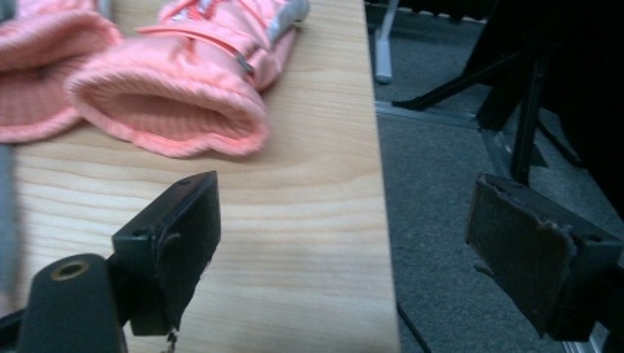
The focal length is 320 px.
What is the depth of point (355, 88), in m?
0.241
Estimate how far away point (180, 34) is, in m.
0.165
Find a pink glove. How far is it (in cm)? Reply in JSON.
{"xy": [165, 91], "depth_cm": 14.6}
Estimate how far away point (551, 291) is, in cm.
6.5
